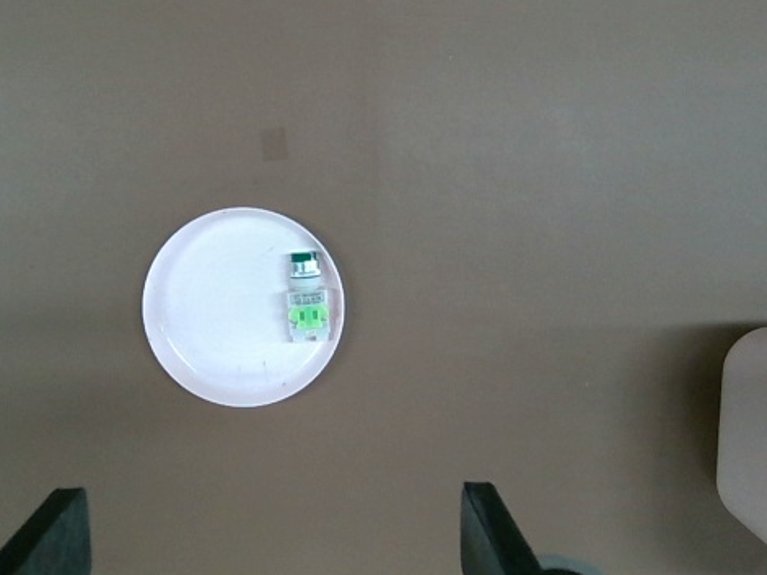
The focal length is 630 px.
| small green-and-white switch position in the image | (306, 303) |
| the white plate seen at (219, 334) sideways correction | Left: 0.08 meters |
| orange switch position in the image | No orange switch in view |
